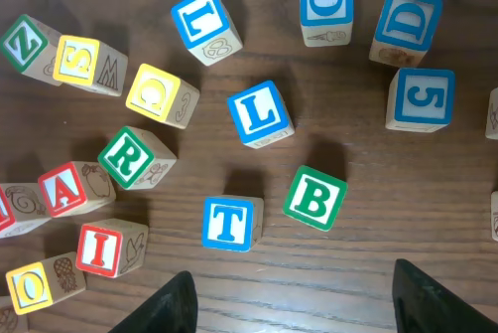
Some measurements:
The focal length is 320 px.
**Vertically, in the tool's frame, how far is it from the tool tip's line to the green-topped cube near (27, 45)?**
Shift 6.3 centimeters up to line up.

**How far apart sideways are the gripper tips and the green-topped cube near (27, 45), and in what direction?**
Roughly 17.4 centimeters left.

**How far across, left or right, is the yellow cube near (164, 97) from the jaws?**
7.6 centimeters left or so.

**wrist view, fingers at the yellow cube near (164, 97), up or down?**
Up, toward the yellow cube near (164, 97).

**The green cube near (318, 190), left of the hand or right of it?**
That's right.

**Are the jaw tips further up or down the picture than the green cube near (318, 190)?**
The jaw tips are further down in the picture.

